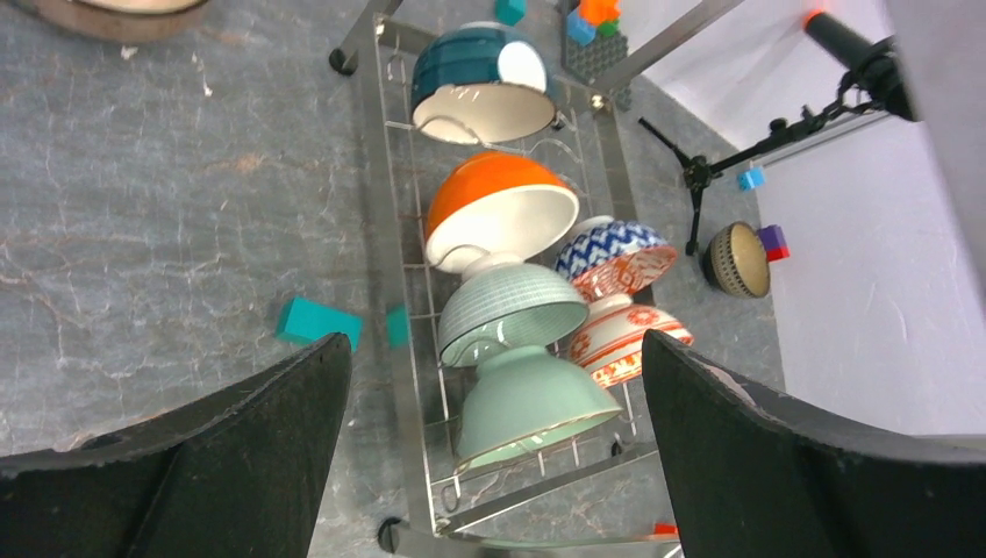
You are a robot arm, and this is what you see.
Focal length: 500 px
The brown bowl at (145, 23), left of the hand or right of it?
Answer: Left, no doubt.
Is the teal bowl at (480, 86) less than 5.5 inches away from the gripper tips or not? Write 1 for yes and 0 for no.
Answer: 0
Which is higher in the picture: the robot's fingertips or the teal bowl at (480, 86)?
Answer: The teal bowl at (480, 86) is higher in the picture.
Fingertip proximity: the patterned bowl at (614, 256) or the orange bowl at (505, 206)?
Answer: The orange bowl is closer.
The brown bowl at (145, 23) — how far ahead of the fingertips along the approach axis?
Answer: 8.4 inches forward.
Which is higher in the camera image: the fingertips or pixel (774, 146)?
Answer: In the camera image, pixel (774, 146) appears higher than the fingertips.
